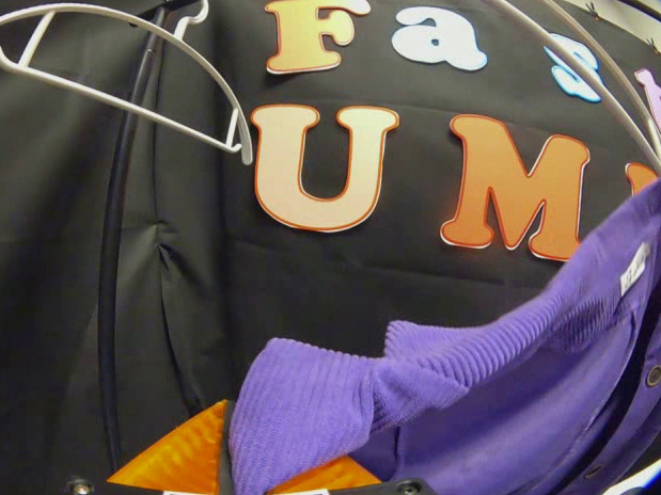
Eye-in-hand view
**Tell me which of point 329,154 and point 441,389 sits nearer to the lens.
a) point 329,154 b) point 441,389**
b

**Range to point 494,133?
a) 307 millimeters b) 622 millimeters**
b

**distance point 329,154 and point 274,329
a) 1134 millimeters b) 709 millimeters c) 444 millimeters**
c

